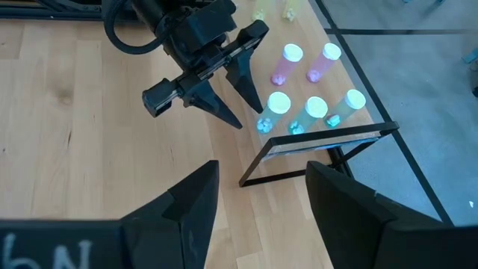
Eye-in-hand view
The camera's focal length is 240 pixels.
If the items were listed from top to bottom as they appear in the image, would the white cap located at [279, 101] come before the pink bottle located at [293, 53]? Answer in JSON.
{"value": "no"}
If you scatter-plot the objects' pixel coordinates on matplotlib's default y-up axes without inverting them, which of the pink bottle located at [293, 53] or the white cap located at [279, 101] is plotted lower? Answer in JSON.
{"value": "the pink bottle"}
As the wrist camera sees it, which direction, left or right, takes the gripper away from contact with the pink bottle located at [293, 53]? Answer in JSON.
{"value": "left"}
